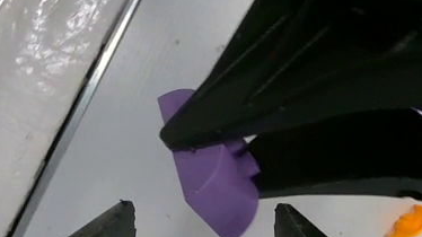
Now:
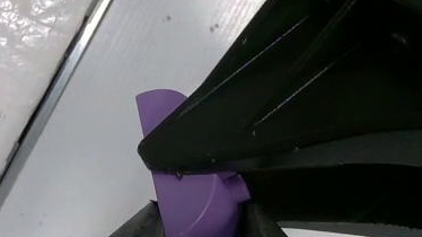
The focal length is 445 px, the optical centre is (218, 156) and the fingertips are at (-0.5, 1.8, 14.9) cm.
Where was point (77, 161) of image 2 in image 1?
[99, 176]
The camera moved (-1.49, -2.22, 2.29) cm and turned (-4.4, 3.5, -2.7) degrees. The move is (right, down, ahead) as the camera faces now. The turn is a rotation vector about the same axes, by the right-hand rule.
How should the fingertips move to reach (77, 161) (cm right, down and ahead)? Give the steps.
Match in image 1: (99, 176)
Lens distortion: small
With the camera's turn undone = (99, 176) rotated by (4.4, -3.5, 2.7) degrees = (69, 135)
Shift in y = 135 − 161 = -26 px
Pixels from centre = 135 − 156 = -21 px
Depth = (focal length × move down − pixels from centre × move ahead) ÷ shift = (445 × (-2.22) − (-21) × 2.29) ÷ (-26) = (-987.9 − (-48.09)) ÷ (-26) = -939.81 ÷ (-26) = 36.1 cm
Right of the camera = (x − centre x) × depth ÷ focal length = (77 − 218) × 36.1 ÷ 445 = -11.4 cm
Down from the camera = (y − centre y) × depth ÷ focal length = (161 − 156) × 36.1 ÷ 445 = 0.4 cm
From the fingertips = (right, down, depth) − fingertips = (-11.4, 0.4, 36.1) − (-0.5, 1.8, 14.9) = (-10.9, -1.4, 21.2) cm
Between the fingers? no
